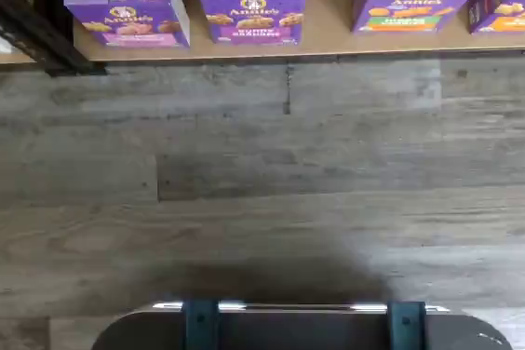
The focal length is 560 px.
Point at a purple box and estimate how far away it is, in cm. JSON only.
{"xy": [121, 20], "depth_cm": 78.1}
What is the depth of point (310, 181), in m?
0.984
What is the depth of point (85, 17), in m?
0.771
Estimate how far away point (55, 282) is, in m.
0.995
